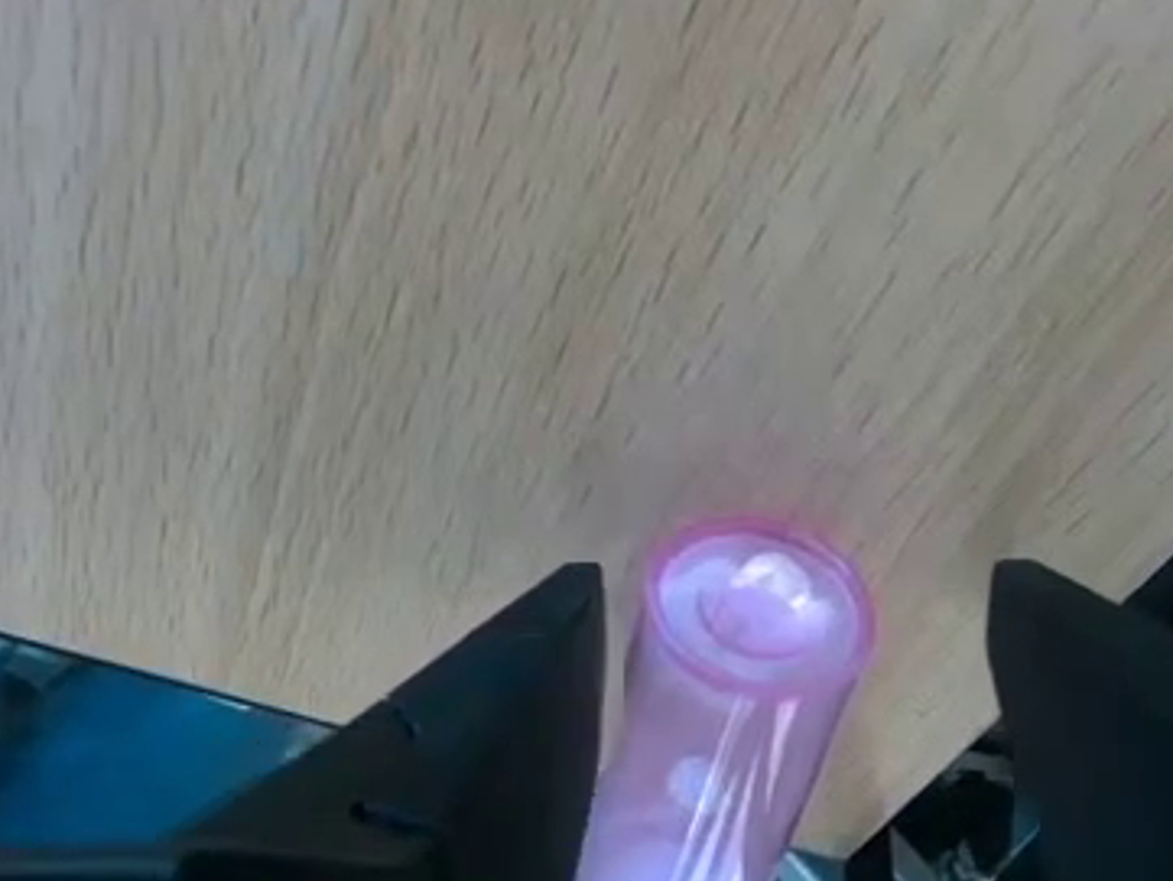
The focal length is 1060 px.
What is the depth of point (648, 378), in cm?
10.0
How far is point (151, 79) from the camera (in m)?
0.084
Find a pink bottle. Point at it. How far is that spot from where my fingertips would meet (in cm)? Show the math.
Where the fingertips would meet: at (826, 626), depth ~ 10.9 cm
Pink bottle: at (752, 642), depth ~ 10.7 cm
Forward = object depth - fingertip depth = 10.7 - 10.9 = -0.2 cm
Right of the fingertips ~ -0.8 cm
Down from the fingertips ~ 0.1 cm
Total distance = sqrt(forward**2 + right**2 + down**2) = sqrt((-0.2)**2 + (-0.8)**2 + 0.1**2) = 0.8 cm
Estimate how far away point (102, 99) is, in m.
0.085
